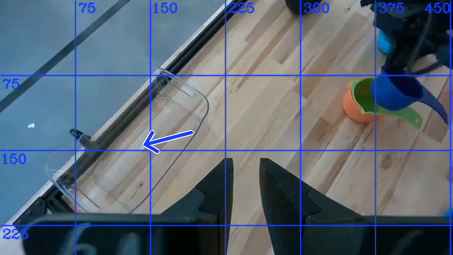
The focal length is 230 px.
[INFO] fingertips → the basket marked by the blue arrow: 16.2 in
